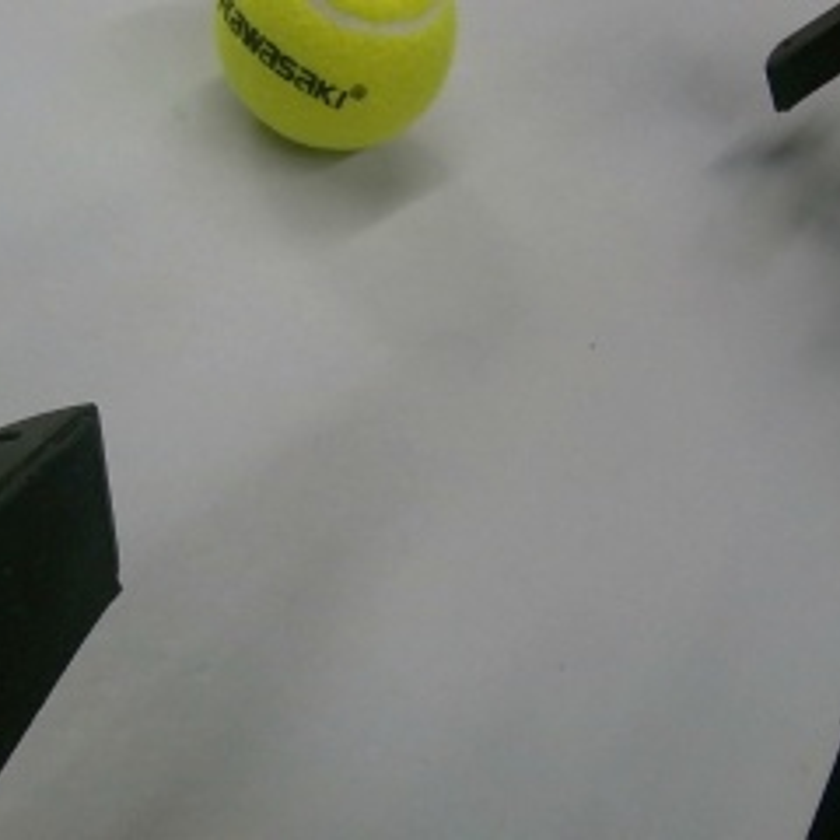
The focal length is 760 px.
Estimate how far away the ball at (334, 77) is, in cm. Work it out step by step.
Actual size ≈ 5.7 cm
Opposite edges: (229, 77), (446, 77)
Size in pixels = 446 − 229 = 217 px
Distance = focal length × actual size ÷ size in pixels = 760 × 5.7 ÷ 217 = 20.0 cm
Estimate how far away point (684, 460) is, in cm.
22.0
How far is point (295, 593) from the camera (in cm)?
16.6
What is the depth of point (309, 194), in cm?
22.3
